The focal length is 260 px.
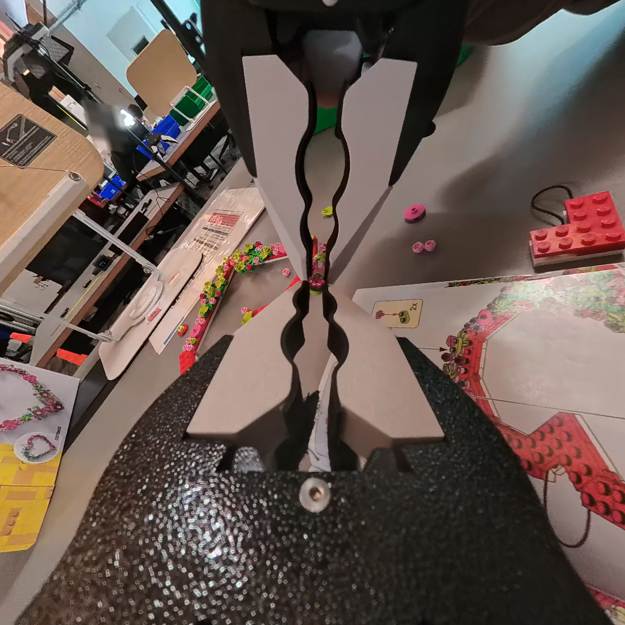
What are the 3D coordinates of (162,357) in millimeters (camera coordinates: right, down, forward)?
(-186, 55, 324)

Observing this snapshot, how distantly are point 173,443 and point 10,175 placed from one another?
47.1cm

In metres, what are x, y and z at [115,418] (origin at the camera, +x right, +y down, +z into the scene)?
(-0.237, 0.127, 0.315)

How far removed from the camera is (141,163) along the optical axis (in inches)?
103.92

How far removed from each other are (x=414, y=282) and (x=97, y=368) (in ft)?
1.651

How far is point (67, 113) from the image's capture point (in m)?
2.115

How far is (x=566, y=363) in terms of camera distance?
0.360ft

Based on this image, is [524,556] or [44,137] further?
[44,137]

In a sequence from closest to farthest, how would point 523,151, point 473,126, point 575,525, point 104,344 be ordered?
point 575,525 → point 523,151 → point 473,126 → point 104,344

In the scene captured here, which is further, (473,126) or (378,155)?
(473,126)

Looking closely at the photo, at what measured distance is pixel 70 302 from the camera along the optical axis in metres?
1.502

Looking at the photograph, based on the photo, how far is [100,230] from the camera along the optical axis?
0.401 meters

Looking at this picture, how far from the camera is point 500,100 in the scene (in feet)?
0.713

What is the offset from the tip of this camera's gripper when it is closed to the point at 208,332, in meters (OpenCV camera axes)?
(-0.117, 0.038, 0.141)

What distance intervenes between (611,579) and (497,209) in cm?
17.6

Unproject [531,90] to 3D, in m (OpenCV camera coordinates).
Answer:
(0.169, -0.172, 0.203)

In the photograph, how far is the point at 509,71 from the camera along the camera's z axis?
22.8 cm

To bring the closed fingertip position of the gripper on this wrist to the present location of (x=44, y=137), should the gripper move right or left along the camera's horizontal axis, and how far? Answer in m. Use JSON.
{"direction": "left", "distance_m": 0.358}

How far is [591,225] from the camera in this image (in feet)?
0.416

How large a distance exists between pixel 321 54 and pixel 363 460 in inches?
5.99

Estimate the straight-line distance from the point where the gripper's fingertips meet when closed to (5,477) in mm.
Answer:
413

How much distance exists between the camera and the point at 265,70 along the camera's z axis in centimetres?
9.8

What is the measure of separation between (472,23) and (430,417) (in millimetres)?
217

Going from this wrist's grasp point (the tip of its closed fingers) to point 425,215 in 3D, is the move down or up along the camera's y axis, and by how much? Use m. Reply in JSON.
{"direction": "up", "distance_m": 0.060}

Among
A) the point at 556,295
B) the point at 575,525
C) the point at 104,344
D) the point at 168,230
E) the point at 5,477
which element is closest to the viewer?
the point at 575,525

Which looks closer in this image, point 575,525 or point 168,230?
point 575,525

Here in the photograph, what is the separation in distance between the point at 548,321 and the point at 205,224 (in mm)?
509
